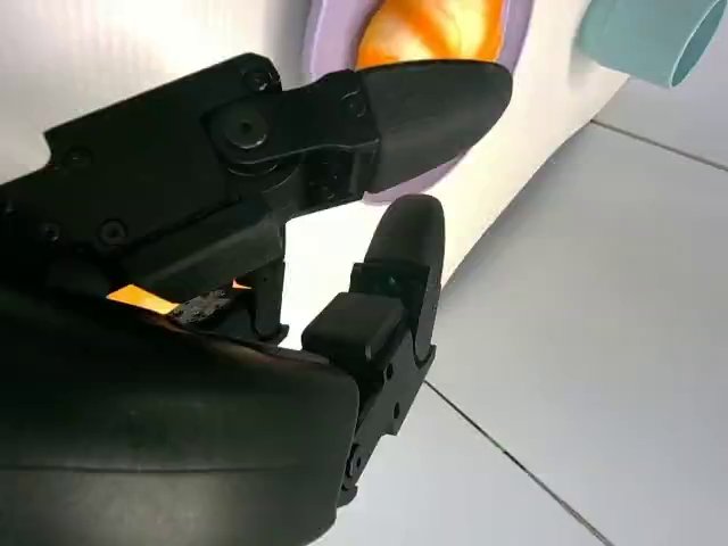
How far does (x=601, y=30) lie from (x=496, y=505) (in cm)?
51.5

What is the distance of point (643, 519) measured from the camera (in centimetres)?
45.0

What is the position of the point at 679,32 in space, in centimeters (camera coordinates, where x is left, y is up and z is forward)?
(-28.7, 22.4, 40.3)

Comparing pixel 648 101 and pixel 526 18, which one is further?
pixel 648 101

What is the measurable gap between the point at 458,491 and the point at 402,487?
67 mm

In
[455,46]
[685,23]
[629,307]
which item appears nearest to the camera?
[455,46]

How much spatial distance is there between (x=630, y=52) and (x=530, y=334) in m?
0.329

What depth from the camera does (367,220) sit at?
1.193 feet

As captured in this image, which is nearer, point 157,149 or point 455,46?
point 157,149

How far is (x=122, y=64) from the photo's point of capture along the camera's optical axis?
16.9cm

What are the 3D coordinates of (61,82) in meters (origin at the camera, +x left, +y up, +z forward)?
(0.109, 0.071, 0.159)

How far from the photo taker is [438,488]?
516 mm

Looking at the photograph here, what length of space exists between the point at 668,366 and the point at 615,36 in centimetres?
36.5

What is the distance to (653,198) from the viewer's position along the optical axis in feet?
1.980

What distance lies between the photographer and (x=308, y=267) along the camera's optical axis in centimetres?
34.3

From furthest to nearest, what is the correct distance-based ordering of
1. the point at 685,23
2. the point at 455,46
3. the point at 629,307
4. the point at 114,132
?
1. the point at 629,307
2. the point at 685,23
3. the point at 455,46
4. the point at 114,132

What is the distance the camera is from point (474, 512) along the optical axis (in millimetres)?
494

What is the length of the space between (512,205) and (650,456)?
1.197 feet

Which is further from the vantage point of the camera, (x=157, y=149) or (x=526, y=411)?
(x=526, y=411)

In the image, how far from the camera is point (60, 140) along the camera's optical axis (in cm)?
6.4

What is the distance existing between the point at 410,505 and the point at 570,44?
0.540m

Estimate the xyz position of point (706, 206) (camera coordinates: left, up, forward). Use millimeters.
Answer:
(-449, 93, 578)

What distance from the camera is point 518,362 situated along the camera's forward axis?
0.558 m
